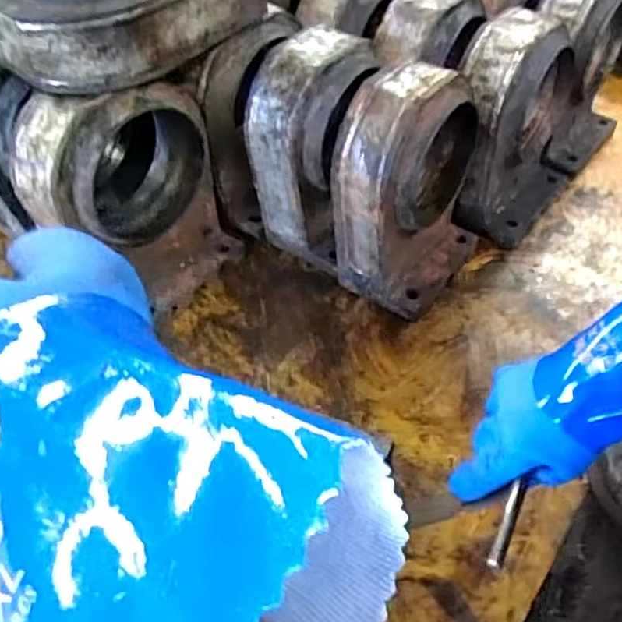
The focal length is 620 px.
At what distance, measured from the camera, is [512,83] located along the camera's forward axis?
0.816 m

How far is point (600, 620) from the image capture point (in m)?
0.618

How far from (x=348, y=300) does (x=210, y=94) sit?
338 millimetres

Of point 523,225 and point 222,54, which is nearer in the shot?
point 222,54

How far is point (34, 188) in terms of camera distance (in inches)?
29.83

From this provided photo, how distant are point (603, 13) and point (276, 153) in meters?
0.605

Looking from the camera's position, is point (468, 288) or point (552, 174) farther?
point (552, 174)

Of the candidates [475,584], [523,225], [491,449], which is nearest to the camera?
[491,449]

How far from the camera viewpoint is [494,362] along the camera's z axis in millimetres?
835

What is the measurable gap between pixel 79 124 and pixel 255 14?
11.10 inches

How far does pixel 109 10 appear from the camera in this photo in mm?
666

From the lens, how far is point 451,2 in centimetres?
89.3

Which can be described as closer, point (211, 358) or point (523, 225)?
point (211, 358)

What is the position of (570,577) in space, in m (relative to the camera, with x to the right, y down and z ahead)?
(0.279, 0.286, 0.646)

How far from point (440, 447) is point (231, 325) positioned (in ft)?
1.109

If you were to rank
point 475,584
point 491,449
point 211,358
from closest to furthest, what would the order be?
1. point 491,449
2. point 475,584
3. point 211,358

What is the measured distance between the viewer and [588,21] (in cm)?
95.3

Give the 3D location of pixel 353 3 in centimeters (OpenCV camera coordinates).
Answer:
(6.8, -47.8, 95.9)

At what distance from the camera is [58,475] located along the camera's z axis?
14.3cm

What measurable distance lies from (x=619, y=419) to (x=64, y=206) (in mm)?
625

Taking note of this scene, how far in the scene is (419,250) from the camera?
932mm

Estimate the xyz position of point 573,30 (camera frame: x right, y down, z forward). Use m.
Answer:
(0.422, -0.453, 0.951)

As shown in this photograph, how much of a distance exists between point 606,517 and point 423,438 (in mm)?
226
